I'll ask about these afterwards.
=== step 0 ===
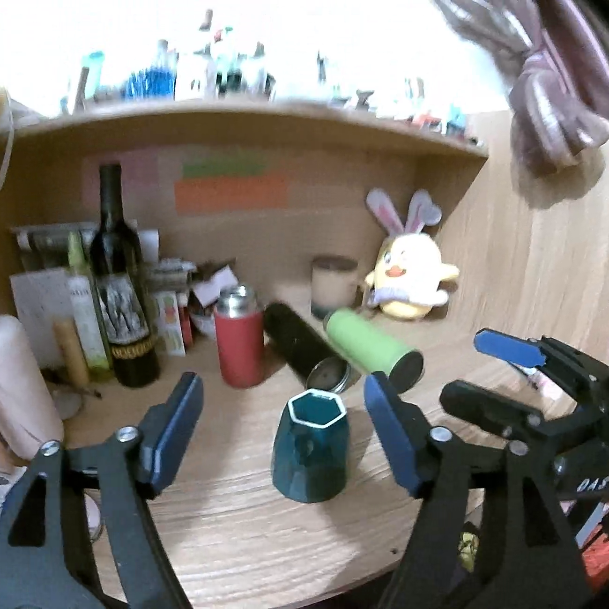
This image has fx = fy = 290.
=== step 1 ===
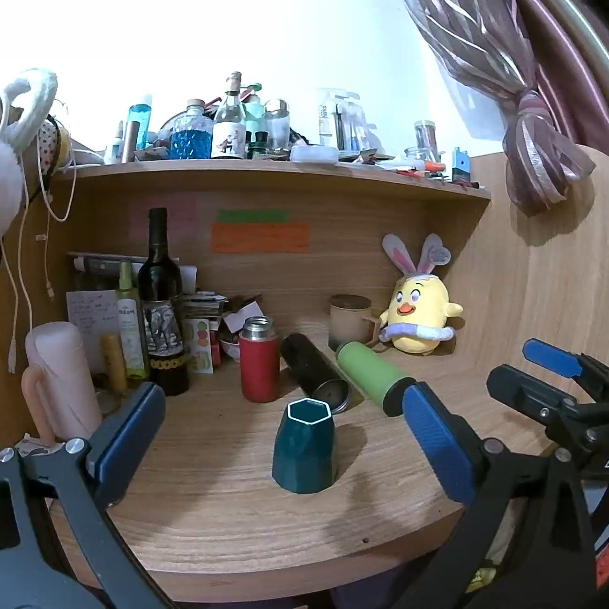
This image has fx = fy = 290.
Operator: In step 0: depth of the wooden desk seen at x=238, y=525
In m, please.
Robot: The depth is 0.186m.
